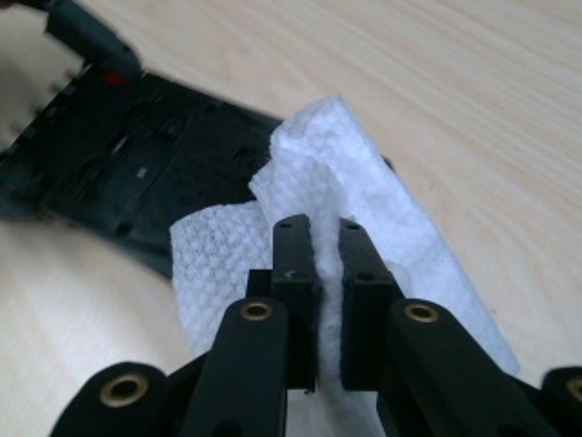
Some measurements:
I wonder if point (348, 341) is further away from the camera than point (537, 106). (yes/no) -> no
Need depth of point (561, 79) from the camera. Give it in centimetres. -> The depth is 20.1 cm.
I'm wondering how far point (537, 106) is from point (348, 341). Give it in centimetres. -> I get 17.6 cm.
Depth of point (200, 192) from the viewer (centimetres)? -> Its depth is about 12.6 cm.
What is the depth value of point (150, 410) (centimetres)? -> 4.9 cm.
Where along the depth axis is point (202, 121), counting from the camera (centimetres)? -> Looks like 14.0 cm.
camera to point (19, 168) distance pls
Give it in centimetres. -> It's roughly 13.3 cm from the lens.
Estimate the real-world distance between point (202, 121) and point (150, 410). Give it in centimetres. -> Around 10.9 cm, point to point.
